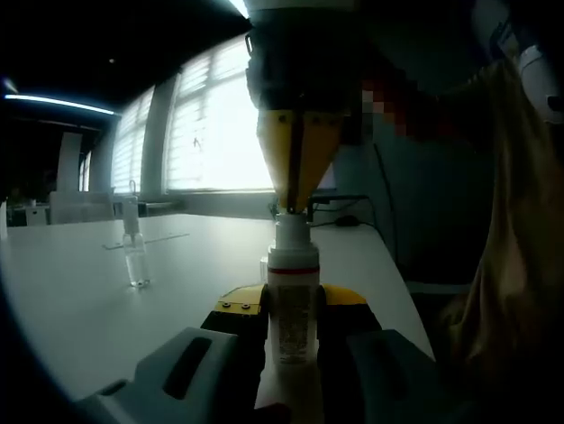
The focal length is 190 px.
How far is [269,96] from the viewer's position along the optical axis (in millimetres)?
96

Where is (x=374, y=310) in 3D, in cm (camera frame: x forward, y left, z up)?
(16.4, -9.5, -10.4)

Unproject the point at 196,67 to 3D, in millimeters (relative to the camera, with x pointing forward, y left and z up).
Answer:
(1741, 1105, 1823)

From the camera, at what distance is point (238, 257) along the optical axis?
0.365m

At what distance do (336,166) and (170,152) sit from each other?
1856 millimetres

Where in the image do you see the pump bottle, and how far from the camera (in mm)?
(294, 311), 95 mm

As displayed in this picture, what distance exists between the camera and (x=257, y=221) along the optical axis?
883mm

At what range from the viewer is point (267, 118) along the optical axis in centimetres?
9.9

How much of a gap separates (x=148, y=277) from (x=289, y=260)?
0.774 feet

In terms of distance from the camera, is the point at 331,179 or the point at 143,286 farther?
the point at 331,179

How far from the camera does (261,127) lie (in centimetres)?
10.1

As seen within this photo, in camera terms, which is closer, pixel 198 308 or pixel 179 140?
pixel 198 308

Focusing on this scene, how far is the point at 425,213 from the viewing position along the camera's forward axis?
944 millimetres

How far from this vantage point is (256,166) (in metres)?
1.482

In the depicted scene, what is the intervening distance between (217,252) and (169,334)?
0.915 feet

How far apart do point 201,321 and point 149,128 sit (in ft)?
9.757

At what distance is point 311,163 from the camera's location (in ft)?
0.317

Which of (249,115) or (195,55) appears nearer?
(249,115)
